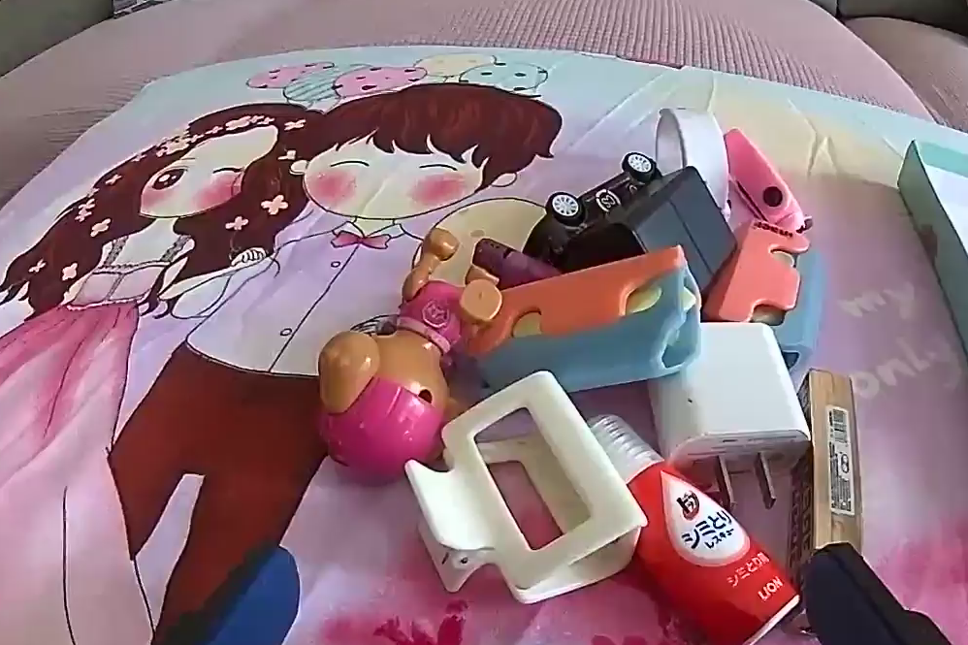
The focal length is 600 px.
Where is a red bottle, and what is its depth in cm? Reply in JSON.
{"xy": [699, 557], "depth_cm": 13.5}
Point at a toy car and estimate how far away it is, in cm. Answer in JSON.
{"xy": [570, 210], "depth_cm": 20.8}
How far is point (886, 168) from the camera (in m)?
0.298
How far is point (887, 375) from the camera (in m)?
0.199
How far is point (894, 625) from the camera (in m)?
0.074
